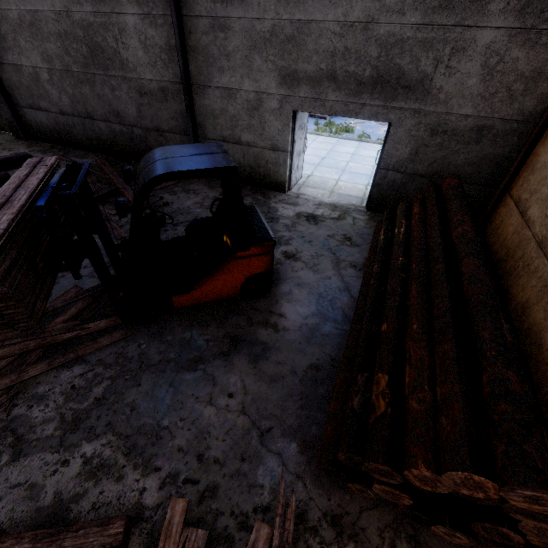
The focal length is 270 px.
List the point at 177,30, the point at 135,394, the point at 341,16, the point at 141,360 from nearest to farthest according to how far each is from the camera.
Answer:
the point at 135,394 → the point at 141,360 → the point at 341,16 → the point at 177,30

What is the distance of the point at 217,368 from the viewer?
12.9ft

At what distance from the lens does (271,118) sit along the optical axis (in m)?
7.11

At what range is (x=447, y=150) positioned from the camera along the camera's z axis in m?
6.12

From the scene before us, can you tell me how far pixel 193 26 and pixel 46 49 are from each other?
5394 mm

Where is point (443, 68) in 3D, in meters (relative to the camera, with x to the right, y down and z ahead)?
(3.32, -4.00, 5.35)

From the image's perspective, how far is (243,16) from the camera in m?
6.03

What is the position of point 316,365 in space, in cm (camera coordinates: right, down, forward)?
(62, 134, 403)

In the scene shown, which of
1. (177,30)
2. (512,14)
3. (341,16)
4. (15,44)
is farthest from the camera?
(15,44)

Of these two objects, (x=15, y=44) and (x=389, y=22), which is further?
(x=15, y=44)

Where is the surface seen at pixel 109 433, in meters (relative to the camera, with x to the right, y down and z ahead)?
(-1.96, 1.90, 3.26)

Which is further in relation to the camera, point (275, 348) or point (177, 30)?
point (177, 30)

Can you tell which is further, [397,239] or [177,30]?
[177,30]

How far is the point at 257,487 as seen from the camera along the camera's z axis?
2.93 m

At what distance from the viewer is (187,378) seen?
3.80m

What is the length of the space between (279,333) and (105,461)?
8.70 feet

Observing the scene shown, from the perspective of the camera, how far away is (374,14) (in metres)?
5.25

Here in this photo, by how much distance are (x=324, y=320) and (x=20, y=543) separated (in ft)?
13.6

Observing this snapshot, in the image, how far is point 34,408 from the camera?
135 inches

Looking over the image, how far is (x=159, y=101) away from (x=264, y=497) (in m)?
9.52

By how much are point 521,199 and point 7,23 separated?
48.0 feet

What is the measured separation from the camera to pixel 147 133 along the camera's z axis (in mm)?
8797

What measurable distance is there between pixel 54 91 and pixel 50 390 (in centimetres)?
1043
